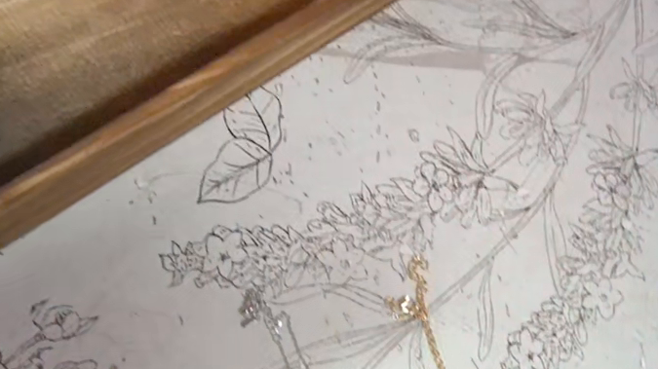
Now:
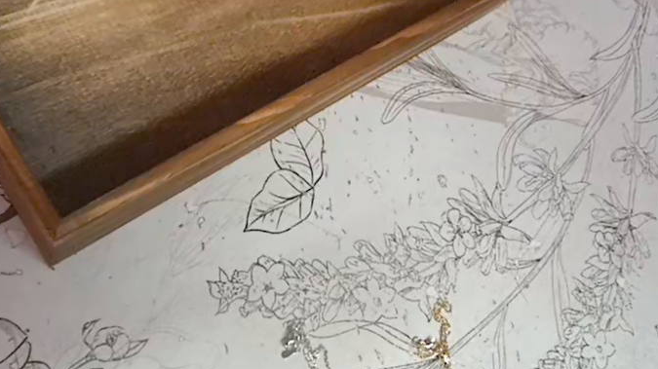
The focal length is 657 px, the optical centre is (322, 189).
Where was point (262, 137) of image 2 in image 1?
[208, 106]
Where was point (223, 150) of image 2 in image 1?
[155, 118]
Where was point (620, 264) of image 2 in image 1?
[625, 206]
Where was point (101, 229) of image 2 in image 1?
[40, 209]
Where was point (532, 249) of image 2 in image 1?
[520, 198]
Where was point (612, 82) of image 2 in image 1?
[608, 16]
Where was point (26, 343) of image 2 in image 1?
out of view
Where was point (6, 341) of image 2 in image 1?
out of view
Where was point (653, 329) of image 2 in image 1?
out of view
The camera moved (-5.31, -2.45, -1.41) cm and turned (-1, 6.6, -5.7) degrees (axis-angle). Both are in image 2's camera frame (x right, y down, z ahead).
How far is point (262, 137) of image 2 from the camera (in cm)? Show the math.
Match in image 1: (208, 106)
Lens distortion: small
Corrected for the turn = (208, 106) rotated by (1, -6.6, 5.7) degrees = (138, 77)
Parallax in x = 138 - 262 = -124 px
Pixels from centre = 138 - 322 = -184 px
Depth = (focal length * move right - pixels from centre * move ahead) / parallax = (657 * (-5.31) - (-184) * (-1.41)) / (-124) = (-3488.67 - 259.44) / (-124) = -3748.11 / (-124) = 30.2 cm
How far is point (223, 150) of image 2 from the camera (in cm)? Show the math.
Match in image 1: (155, 118)
Lens distortion: small
Corrected for the turn = (155, 118) rotated by (1, -6.6, 5.7) degrees = (80, 83)
Parallax in x = 80 - 223 = -143 px
Pixels from centre = 80 - 322 = -242 px
Depth = (focal length * move right - pixels from centre * move ahead) / parallax = (657 * (-5.31) - (-242) * (-1.41)) / (-143) = (-3488.67 - 341.22) / (-143) = -3829.89 / (-143) = 26.8 cm
